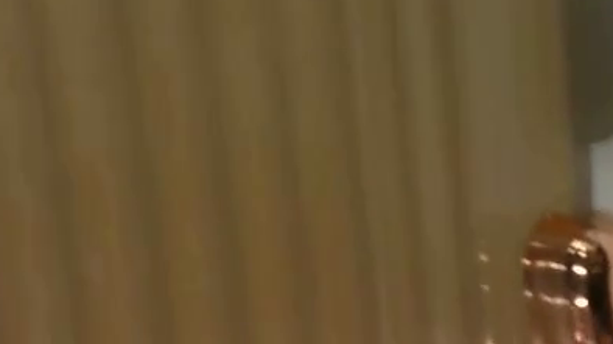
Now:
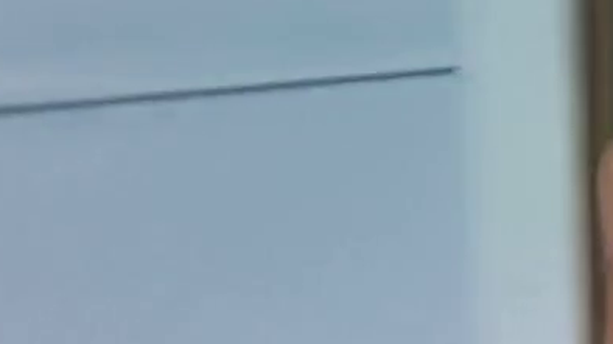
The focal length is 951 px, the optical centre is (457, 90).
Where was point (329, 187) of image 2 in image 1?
out of view
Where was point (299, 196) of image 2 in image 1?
out of view
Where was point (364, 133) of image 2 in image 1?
out of view
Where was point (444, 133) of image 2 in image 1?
out of view
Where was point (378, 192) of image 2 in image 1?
out of view
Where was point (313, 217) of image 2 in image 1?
out of view
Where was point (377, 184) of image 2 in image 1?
out of view
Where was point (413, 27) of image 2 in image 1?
out of view
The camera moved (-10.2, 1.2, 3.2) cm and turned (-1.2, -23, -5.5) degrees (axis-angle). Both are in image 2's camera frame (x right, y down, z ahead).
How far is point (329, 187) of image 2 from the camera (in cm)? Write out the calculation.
In image 1: out of view, so can't triangulate
Estimated depth ≈ 42.7 cm
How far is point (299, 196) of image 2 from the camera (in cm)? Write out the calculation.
In image 1: out of view, so can't triangulate
Estimated depth ≈ 42.2 cm
